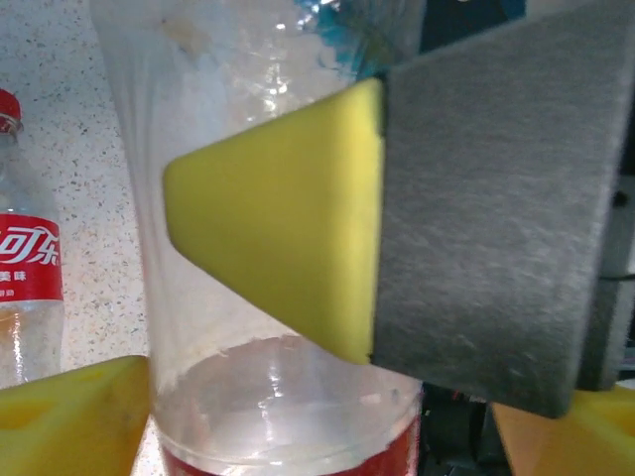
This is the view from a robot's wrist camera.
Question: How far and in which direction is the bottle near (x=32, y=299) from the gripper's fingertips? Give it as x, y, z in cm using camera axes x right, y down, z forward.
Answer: (-14.7, -0.2, 10.3)

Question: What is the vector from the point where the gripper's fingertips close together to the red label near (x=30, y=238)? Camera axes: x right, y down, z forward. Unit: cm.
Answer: (-15.3, -3.4, 10.8)

